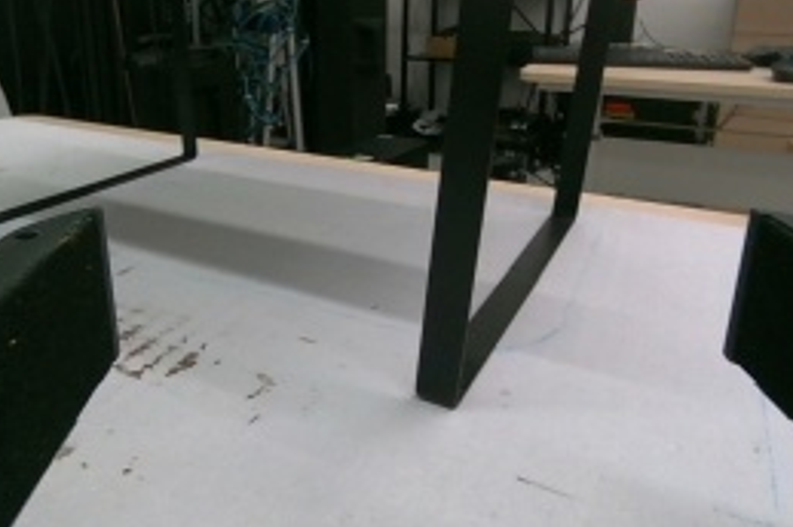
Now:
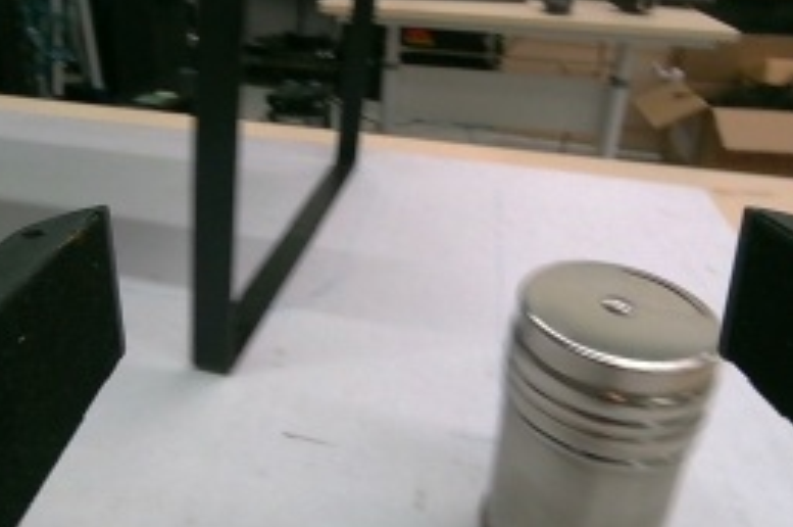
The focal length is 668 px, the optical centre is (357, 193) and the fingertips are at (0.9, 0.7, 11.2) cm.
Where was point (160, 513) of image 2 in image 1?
out of view
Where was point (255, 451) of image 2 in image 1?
[486, 491]
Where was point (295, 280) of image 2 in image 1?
[518, 324]
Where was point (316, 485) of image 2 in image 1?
out of view
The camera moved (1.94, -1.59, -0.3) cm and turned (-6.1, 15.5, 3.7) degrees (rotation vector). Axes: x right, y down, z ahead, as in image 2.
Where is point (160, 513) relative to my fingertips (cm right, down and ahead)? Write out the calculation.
In image 1: out of view, so can't triangulate
Depth ≈ 17.9 cm
Right of the camera = (x − centre x) × depth / focal length = (160 − 357) × 17.9 / 668 = -5.3 cm
Down from the camera = (y − centre y) × depth / focal length = (513 − 193) × 17.9 / 668 = 8.6 cm
Offset = (right, down, depth) − fingertips = (-5.3, 8.6, 17.9) − (0.9, 0.7, 11.2) = (-6.2, 7.9, 6.7) cm
Between the fingers? no
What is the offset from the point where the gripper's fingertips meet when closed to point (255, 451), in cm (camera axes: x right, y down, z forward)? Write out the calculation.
In image 1: (486, 491)
Lens distortion: small
Without the rotation = (486, 491) rotated by (6.1, -15.5, -3.7) degrees = (318, 402)
Shift in x = 318 − 255 = 63 px
Pixels from centre = 318 − 357 = -39 px
Depth = (focal length × move right − pixels from centre × move ahead) / shift = (668 × 1.94 − (-39) × (-0.3)) / 63 = (1295.92 − 11.7) / 63 = 1284.22 / 63 = 20.4 cm
Right of the camera = (x − centre x) × depth / focal length = (255 − 357) × 20.4 / 668 = -3.1 cm
Down from the camera = (y − centre y) × depth / focal length = (451 − 193) × 20.4 / 668 = 7.9 cm
Offset = (right, down, depth) − fingertips = (-3.1, 7.9, 20.4) − (0.9, 0.7, 11.2) = (-4.0, 7.2, 9.2) cm
Between the fingers? no
